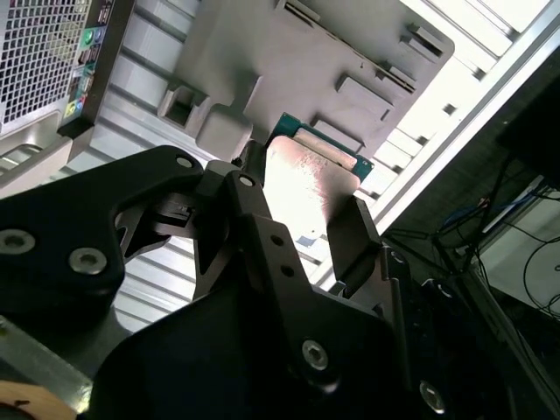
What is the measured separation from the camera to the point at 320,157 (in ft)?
0.471

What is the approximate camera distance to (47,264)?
0.061 m

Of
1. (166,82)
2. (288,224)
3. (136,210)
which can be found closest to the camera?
(136,210)

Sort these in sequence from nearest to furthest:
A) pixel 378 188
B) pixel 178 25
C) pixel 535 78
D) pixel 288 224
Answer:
1. pixel 288 224
2. pixel 178 25
3. pixel 378 188
4. pixel 535 78

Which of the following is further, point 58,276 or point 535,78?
point 535,78

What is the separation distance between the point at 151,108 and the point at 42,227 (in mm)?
320

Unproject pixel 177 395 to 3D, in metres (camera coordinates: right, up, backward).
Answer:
(-0.016, -0.030, -0.055)

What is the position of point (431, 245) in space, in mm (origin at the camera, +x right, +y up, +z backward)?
(584, -146, -1318)

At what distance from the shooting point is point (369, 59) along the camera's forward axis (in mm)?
317

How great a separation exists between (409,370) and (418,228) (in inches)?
56.86

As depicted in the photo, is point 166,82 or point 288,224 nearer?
point 288,224

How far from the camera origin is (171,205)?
0.346ft

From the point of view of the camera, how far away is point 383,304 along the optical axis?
0.323 feet

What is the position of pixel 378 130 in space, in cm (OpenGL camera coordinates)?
(10.2, 7.8, -35.4)

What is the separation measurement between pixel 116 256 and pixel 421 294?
0.084m

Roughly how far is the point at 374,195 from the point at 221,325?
35.8 cm

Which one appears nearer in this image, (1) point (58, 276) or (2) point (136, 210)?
(1) point (58, 276)

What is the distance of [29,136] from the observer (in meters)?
0.279

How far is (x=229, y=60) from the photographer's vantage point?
0.325 metres

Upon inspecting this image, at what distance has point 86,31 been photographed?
0.893 feet

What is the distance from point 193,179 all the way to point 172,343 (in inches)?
2.22

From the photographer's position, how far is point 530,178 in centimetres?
122.6

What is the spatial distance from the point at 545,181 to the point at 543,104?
0.284 m
